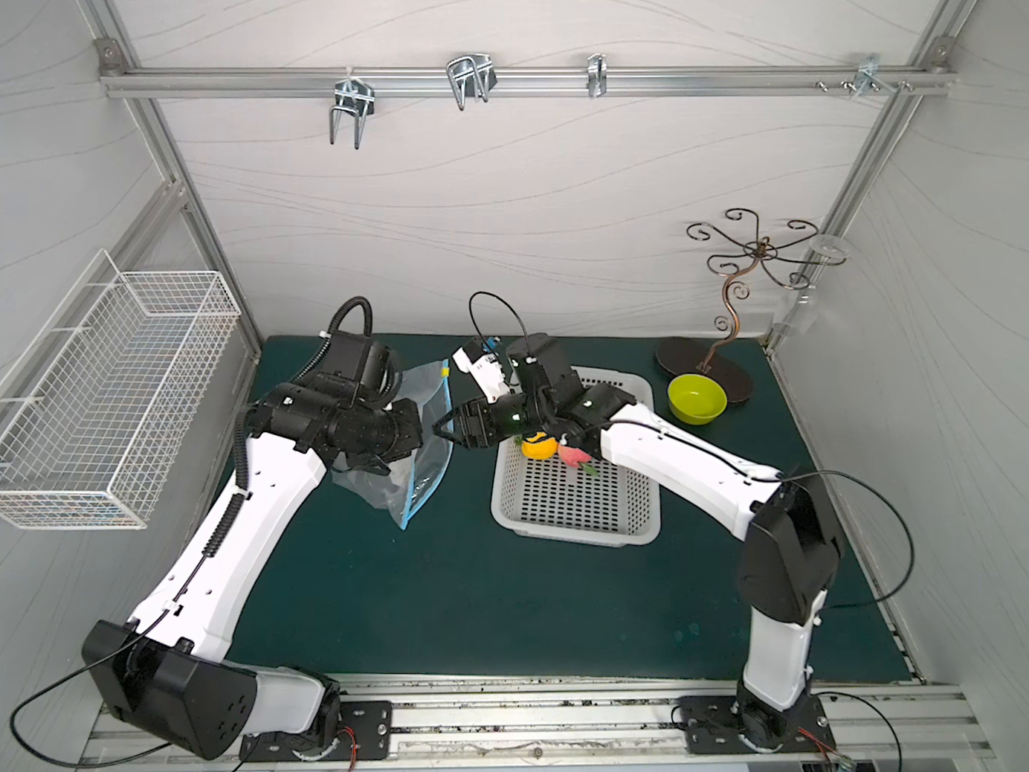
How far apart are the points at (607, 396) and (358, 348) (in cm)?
28.6
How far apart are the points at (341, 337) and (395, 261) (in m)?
0.560
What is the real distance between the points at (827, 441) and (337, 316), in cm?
98.0
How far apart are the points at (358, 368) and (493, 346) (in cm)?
22.4
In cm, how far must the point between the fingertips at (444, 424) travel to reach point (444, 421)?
4.7
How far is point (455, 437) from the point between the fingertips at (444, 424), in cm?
5.8
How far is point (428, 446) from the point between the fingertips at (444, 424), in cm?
6.9
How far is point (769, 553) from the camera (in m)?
0.471
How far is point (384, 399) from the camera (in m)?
0.639
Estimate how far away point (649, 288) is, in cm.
117.7
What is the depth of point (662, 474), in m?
0.570
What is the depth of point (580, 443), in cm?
62.1
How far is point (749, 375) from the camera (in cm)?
115.3
